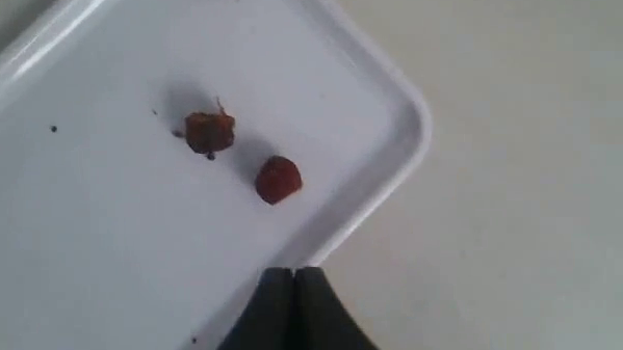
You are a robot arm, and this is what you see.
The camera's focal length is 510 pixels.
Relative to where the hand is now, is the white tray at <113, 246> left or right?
Left

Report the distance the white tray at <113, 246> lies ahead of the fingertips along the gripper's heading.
15.0 cm

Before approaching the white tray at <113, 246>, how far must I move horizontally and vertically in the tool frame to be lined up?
Left 9.6 cm, down 6.8 cm

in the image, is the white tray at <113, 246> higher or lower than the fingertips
Higher

